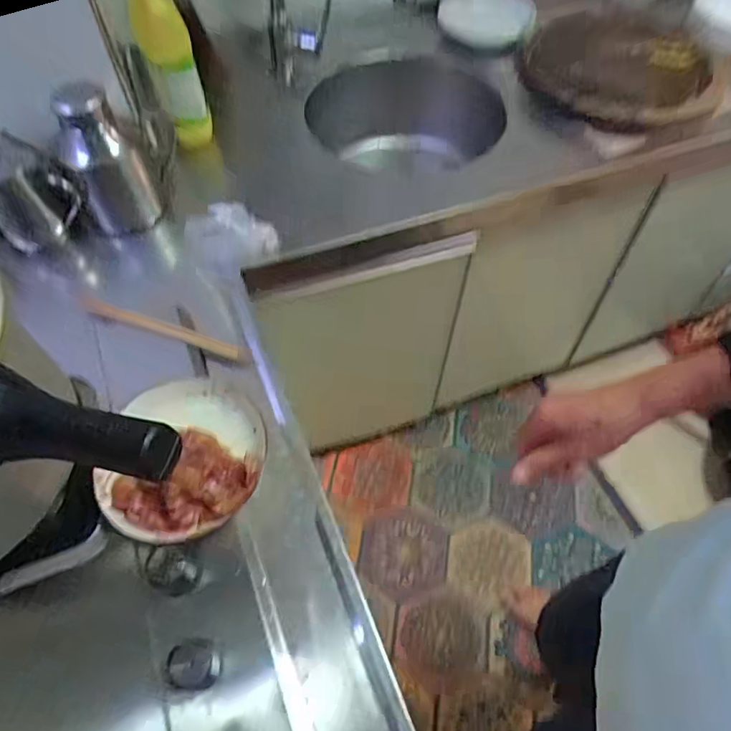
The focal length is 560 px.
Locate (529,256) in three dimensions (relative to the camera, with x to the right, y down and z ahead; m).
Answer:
(0.328, -0.218, 1.125)

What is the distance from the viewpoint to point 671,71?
979 mm

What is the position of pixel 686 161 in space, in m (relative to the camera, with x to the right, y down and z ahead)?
(0.580, -0.368, 1.016)

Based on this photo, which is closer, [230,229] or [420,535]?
[230,229]

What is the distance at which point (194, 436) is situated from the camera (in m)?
0.61

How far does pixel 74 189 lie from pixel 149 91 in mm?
219

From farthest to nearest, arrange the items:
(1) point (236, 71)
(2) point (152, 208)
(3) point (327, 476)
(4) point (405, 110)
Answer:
(3) point (327, 476) > (4) point (405, 110) > (1) point (236, 71) > (2) point (152, 208)

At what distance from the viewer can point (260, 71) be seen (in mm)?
990

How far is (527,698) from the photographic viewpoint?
122.2 centimetres

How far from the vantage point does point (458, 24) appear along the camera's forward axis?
1237mm

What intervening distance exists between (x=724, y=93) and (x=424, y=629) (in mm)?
1235

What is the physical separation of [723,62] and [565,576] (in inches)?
43.48

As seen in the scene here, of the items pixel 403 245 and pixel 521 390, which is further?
pixel 521 390

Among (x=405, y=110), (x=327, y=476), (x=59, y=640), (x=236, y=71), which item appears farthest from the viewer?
(x=327, y=476)

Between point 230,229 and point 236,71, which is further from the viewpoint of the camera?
point 236,71

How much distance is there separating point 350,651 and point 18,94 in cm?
71.3

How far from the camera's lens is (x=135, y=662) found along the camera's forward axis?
0.70 m

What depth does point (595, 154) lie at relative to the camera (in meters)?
0.89

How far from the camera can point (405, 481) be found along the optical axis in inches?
58.05

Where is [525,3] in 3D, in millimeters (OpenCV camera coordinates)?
(363, -819, 1276)

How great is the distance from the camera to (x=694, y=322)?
1.62 m

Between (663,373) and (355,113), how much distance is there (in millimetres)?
939

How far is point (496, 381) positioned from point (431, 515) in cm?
39.6
